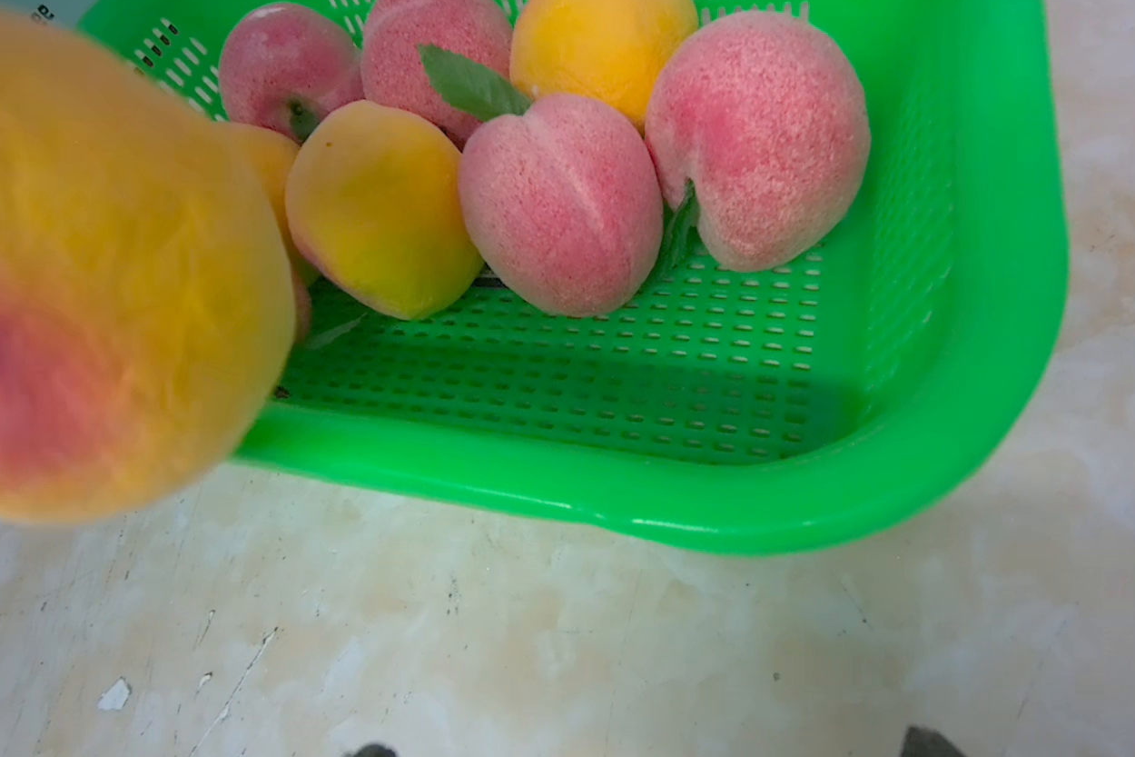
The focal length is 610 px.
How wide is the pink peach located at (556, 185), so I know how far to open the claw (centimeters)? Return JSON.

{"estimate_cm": 6.9}

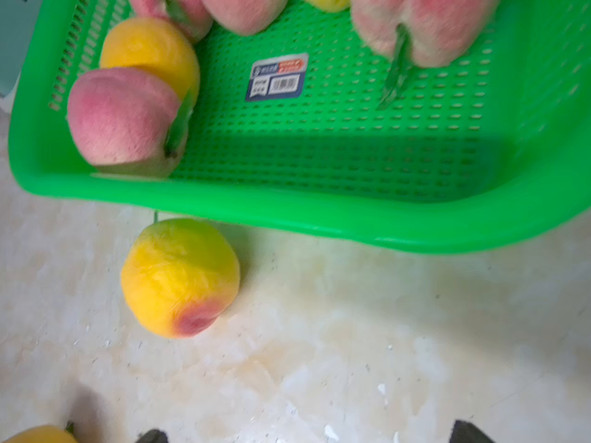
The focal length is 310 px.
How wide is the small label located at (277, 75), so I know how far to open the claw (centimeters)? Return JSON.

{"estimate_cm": 3.5}

